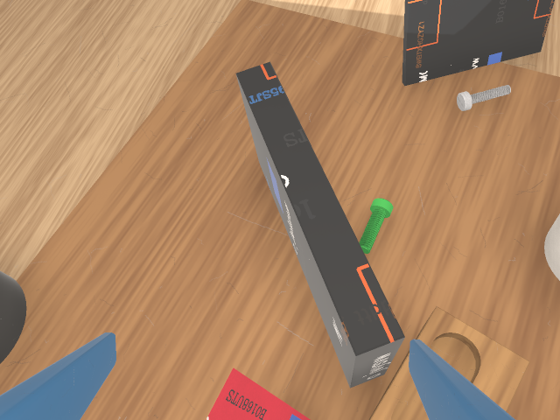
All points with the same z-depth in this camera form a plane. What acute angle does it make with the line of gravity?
60 degrees.
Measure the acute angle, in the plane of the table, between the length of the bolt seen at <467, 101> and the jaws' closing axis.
16 degrees.
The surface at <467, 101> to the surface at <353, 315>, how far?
24.1 cm.
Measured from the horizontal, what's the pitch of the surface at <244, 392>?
70 degrees.
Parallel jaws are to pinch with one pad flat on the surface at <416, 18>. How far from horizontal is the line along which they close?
15 degrees.
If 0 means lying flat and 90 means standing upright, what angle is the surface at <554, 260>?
84 degrees.
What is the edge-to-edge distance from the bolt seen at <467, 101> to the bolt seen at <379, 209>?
11.1 cm.
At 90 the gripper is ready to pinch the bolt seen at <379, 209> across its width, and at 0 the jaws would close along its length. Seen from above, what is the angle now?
65 degrees.
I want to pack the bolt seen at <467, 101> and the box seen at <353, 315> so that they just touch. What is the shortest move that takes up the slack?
14.9 cm.
